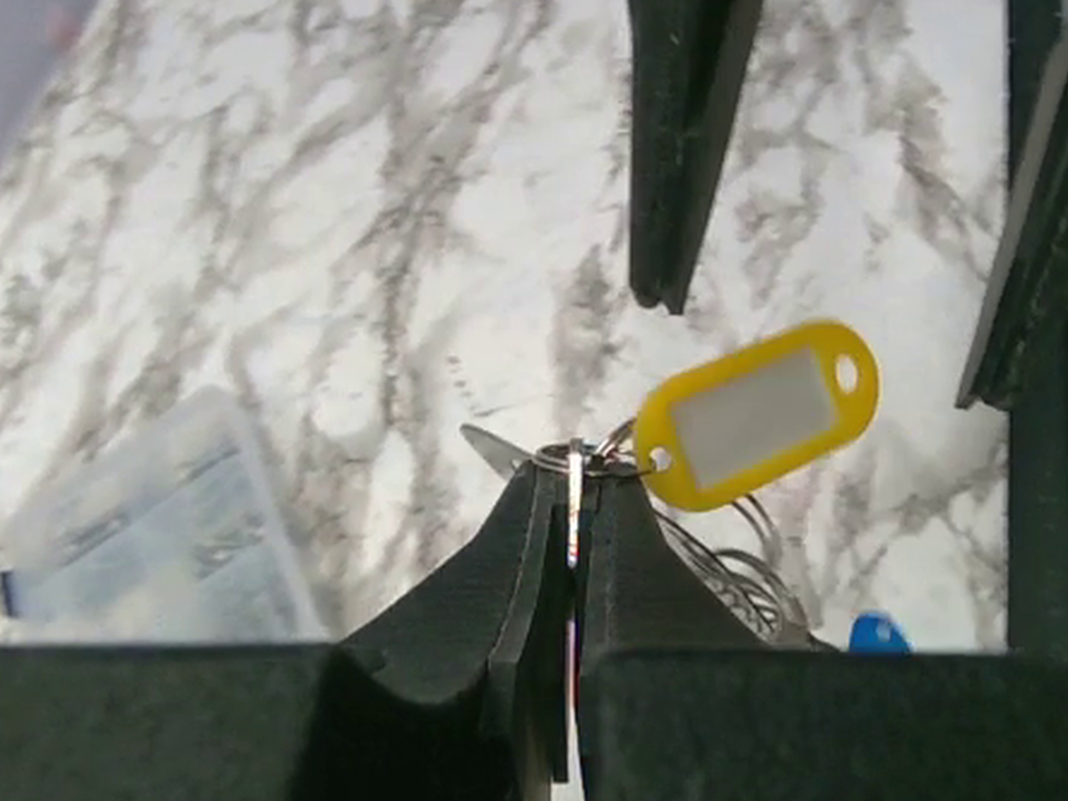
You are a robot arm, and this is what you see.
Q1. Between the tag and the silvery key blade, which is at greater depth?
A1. the silvery key blade

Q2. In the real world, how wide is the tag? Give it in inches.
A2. about 0.8 in

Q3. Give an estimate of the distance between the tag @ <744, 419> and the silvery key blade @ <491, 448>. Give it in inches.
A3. about 12.4 in

